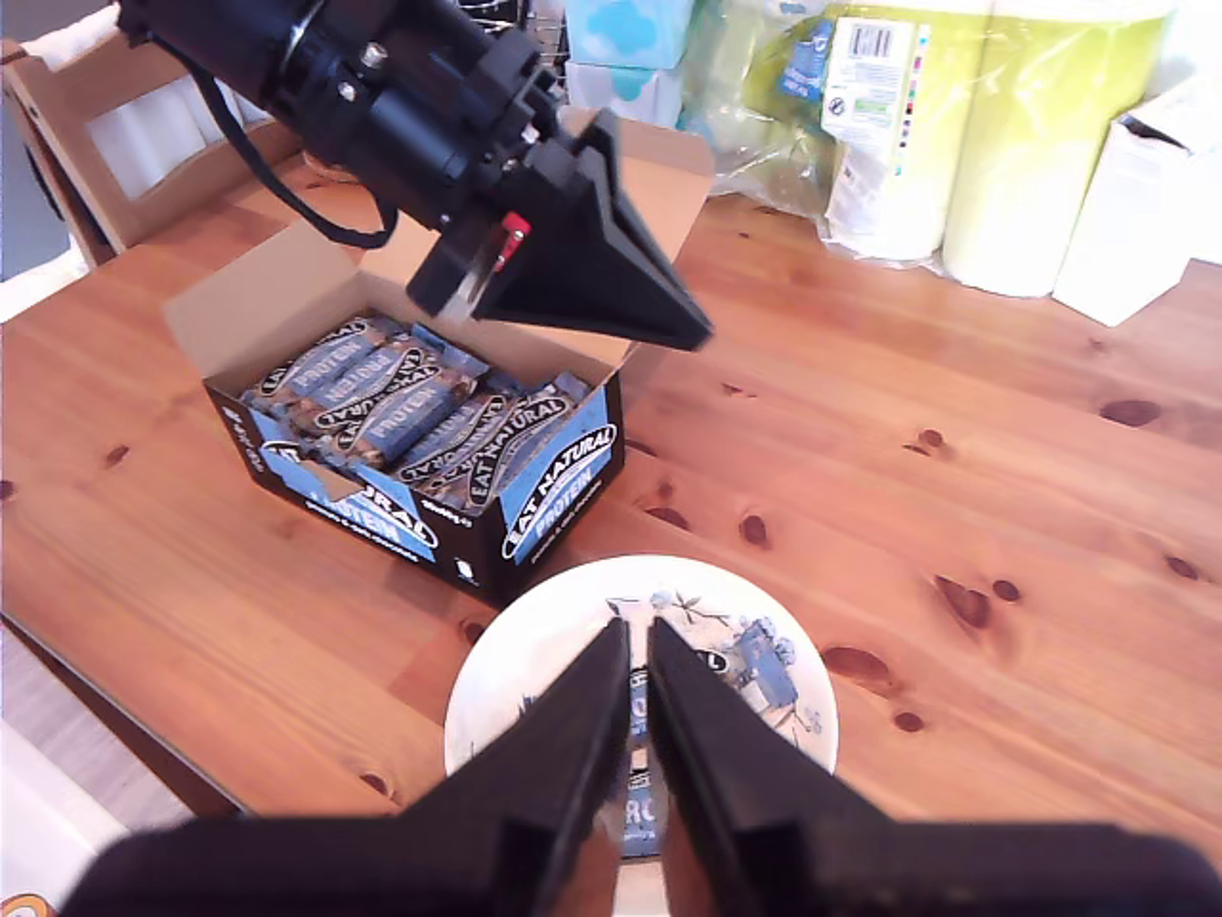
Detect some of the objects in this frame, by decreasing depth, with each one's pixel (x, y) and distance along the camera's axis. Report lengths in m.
1. wooden chair: [54, 111]; 0.767 m
2. paper towel roll: [890, 199]; 0.705 m
3. clear plastic bag: [965, 136]; 0.662 m
4. white box: [1133, 241]; 0.631 m
5. blue snack bar: [338, 350]; 0.610 m
6. open cardboard snack box: [260, 310]; 0.590 m
7. paper towel roll: [1056, 73]; 0.588 m
8. white plate: [741, 631]; 0.483 m

